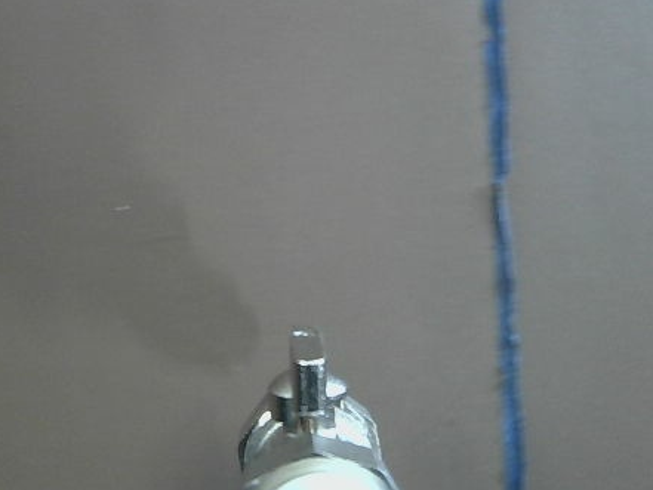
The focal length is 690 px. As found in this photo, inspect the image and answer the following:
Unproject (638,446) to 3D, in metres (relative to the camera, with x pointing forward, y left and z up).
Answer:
(0.313, -0.136, -0.088)

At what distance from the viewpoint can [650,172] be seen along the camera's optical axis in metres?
0.303

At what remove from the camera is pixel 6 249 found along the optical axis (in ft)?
0.876

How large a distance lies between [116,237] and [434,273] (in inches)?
5.20

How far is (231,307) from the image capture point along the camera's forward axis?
0.282 metres

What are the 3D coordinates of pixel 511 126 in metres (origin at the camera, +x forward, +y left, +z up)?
(0.293, -0.077, 0.049)

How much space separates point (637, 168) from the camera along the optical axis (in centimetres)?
30.2

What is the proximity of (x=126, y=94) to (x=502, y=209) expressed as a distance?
0.531 feet

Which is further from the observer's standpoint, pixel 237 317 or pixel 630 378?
pixel 630 378

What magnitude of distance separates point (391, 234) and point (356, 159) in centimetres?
3.5

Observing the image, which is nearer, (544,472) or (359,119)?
(359,119)

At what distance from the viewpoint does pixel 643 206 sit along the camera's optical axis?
30.4 cm

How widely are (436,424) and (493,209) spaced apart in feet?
0.309

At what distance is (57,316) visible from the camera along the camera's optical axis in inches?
10.71

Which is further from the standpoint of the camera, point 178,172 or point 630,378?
point 630,378

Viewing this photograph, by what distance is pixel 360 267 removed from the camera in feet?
0.946

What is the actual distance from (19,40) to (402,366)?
203 mm

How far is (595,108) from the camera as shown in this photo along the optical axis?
0.976ft

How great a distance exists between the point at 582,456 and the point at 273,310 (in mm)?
150

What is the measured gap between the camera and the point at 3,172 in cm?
26.5

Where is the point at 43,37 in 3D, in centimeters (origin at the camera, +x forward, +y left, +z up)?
(26.3, 11.1, 8.2)
